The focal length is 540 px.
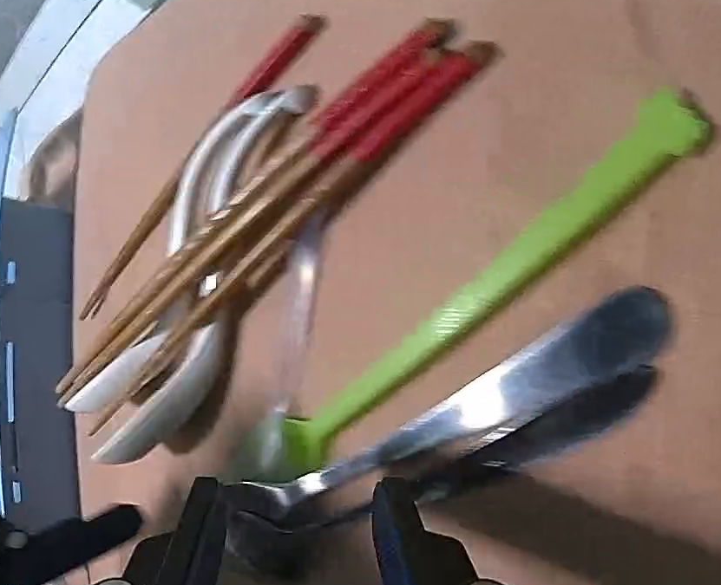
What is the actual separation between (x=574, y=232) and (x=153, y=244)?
0.193m

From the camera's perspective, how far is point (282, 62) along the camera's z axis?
0.596ft

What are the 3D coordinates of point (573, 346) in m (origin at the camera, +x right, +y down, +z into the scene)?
(0.048, 0.011, 0.114)

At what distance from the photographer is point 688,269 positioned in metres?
0.098

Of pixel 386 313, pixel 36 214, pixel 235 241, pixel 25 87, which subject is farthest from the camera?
pixel 25 87

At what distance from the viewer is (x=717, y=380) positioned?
3.62 inches

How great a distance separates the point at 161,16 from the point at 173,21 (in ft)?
0.070

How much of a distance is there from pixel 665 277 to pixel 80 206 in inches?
13.36

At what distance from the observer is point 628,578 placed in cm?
9.7

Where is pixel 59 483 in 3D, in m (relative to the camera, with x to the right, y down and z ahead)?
(-0.198, 0.123, 0.296)

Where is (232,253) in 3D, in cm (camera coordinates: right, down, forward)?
(-4.2, -1.3, 17.4)

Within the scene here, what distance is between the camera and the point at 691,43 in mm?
97

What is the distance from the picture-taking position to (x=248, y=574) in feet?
0.584

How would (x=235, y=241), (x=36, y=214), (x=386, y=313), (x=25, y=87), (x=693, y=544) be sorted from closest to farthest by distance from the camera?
(x=693, y=544), (x=386, y=313), (x=235, y=241), (x=36, y=214), (x=25, y=87)

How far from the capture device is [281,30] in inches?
7.46

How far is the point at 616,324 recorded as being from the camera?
0.354 feet

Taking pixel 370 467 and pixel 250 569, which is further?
pixel 250 569

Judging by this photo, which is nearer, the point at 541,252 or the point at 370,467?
the point at 541,252

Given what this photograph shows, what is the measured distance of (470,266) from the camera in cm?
13.3

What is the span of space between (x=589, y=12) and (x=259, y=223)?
11.6 cm

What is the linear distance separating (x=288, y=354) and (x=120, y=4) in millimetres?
394

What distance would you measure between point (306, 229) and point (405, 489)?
0.288 ft
